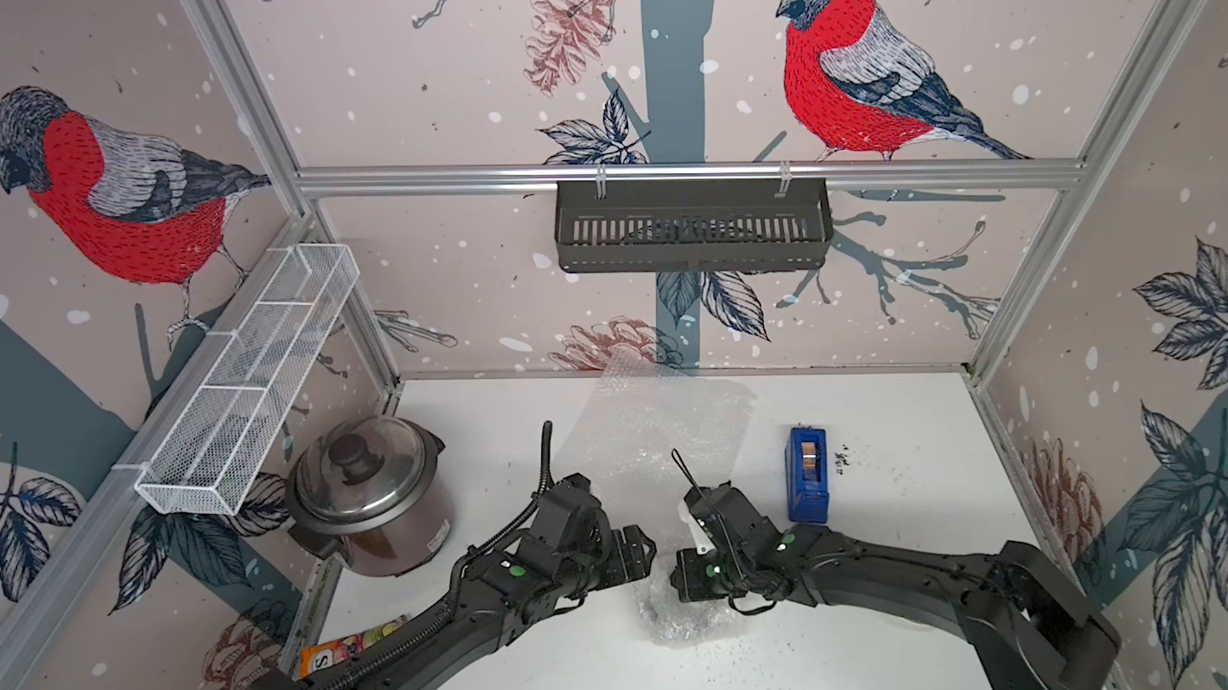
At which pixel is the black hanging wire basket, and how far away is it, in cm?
(631, 230), 108.3 cm
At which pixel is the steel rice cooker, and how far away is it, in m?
(369, 493), 0.866 m
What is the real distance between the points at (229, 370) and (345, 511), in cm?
22.9
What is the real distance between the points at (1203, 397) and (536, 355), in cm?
103.9
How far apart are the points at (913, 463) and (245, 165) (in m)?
1.148
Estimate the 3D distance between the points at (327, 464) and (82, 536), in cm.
28.0
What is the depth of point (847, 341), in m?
1.231
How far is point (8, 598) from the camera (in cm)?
55.0
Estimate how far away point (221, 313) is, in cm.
81.0
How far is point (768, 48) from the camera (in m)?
0.849
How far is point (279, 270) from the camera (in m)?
0.885
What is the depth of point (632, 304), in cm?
115.9
